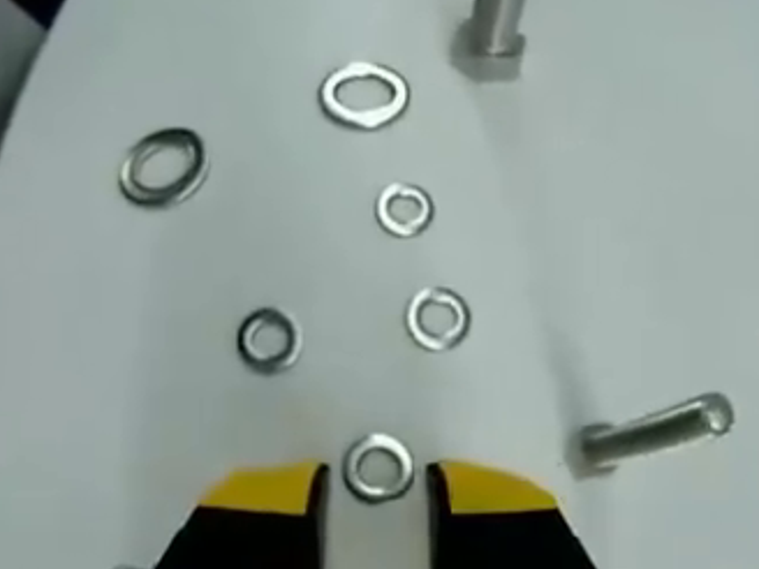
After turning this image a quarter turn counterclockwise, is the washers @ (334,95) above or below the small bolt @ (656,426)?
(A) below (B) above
(A)
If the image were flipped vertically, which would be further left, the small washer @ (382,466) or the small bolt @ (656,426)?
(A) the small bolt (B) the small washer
(B)
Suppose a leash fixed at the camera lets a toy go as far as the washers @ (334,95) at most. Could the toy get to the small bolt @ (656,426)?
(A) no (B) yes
(B)
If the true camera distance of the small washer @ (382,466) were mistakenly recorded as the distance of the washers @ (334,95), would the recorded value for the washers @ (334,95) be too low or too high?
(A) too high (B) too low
(B)
